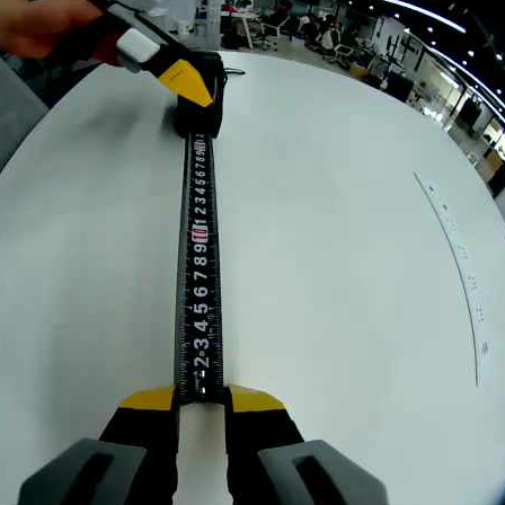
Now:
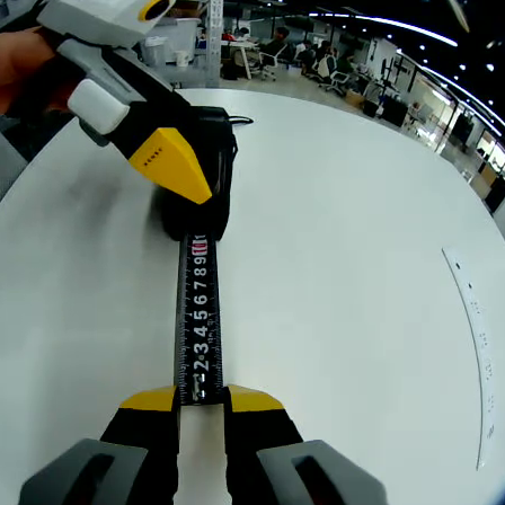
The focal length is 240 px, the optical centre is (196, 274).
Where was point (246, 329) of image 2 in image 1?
[235, 191]
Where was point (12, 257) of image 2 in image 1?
[44, 167]
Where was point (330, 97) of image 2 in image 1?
[334, 68]
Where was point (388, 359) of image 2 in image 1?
[361, 232]
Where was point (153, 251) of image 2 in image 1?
[164, 149]
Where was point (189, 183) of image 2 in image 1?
[198, 92]
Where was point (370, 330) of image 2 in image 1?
[341, 208]
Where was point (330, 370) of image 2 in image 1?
[307, 226]
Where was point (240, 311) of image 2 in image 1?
[231, 181]
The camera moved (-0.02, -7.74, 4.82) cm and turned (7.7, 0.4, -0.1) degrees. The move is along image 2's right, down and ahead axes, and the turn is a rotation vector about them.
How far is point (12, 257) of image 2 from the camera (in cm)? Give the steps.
Same point in image 1: (44, 167)
Lens distortion: too large to triangulate
Depth by eye ≈ 17.9 cm
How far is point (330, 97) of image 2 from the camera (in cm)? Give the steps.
Same point in image 1: (334, 68)
Lens distortion: too large to triangulate
Depth by eye ≈ 292.7 cm
